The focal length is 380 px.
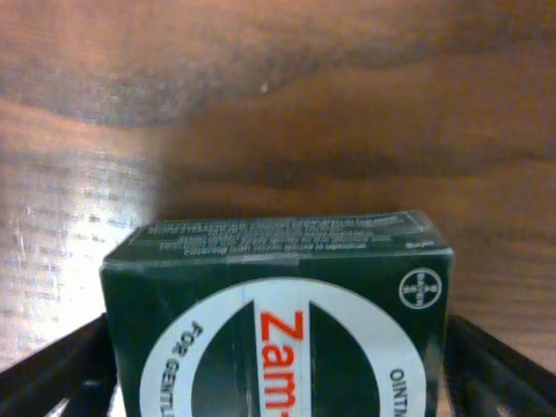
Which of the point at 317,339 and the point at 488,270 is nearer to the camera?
the point at 317,339

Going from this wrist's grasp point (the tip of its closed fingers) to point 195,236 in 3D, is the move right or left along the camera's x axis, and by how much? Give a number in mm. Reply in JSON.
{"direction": "left", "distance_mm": 18}

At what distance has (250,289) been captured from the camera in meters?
0.068

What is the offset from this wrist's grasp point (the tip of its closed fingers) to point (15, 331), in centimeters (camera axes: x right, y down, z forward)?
(-7.0, -0.2, 0.5)

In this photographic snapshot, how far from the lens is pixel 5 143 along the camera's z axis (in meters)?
0.088

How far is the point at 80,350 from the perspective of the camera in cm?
7.7

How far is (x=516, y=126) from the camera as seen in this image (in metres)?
0.084

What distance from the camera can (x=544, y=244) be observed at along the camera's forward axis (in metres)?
0.091

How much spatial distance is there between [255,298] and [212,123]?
0.134 ft

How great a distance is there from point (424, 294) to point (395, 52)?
0.051 m

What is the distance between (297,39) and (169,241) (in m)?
0.051

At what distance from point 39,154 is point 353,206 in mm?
75

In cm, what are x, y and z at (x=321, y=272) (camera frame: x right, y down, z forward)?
(0.8, 1.2, 6.8)

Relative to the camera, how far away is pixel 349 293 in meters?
0.068

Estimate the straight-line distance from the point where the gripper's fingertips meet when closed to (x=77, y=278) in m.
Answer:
0.054

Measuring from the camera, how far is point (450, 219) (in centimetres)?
9.0

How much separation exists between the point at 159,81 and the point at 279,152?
31 mm

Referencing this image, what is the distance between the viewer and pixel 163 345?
0.232ft

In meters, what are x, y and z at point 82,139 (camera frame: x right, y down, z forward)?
(-0.045, -0.016, 0.087)

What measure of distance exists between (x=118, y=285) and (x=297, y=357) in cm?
3.6

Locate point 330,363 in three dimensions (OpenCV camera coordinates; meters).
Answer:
(0.010, 0.029, 0.071)

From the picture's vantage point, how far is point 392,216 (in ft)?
0.286
